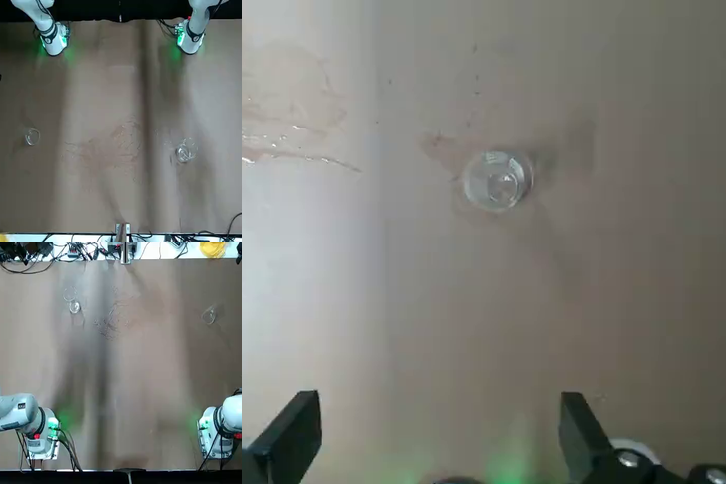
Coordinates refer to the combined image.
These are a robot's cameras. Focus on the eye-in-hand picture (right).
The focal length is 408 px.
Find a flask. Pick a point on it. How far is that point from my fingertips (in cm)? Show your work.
Where the fingertips would meet: at (444, 395), depth: about 15.6 cm
Flask: at (496, 181), depth: about 57.2 cm
Forward = object depth - fingertip depth = 57.2 - 15.6 = 41.6 cm
Right of the fingertips: about 5.1 cm
Down from the fingertips: about -15.7 cm
Total distance = sqrt(forward^2 + right^2 + down^2) = sqrt(41.6^2 + 5.1^2 + (-15.7)^2) = 44.8 cm
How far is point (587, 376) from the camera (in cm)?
63.6
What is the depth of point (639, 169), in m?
0.57
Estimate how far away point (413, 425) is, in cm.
65.8
